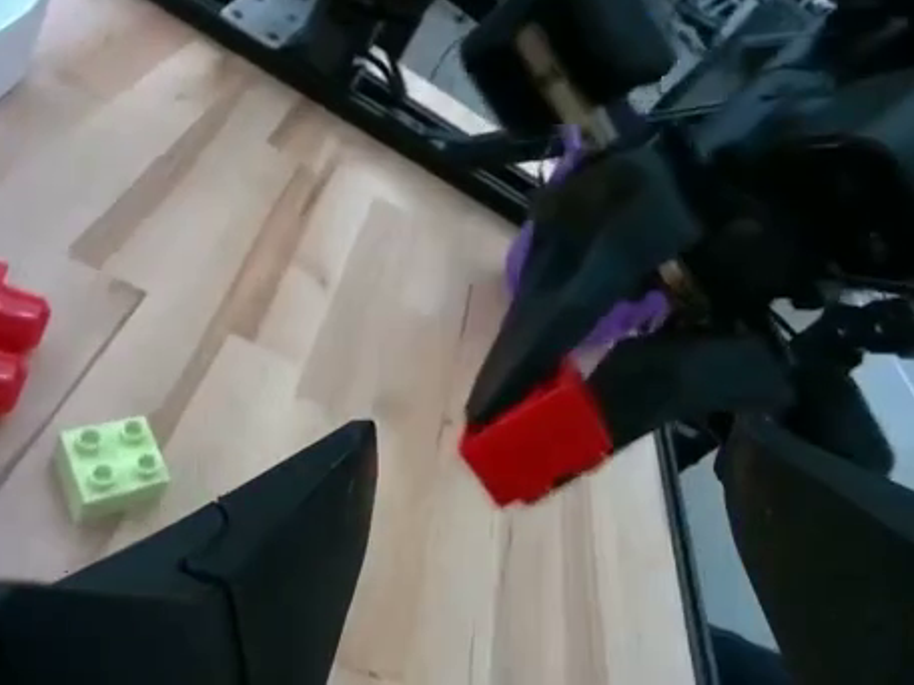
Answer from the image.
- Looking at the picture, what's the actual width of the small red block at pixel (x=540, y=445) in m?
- 0.021 m
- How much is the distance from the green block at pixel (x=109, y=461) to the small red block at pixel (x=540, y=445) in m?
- 0.188 m
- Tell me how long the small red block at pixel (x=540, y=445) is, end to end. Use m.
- 0.032 m
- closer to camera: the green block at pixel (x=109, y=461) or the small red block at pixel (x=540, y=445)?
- the small red block
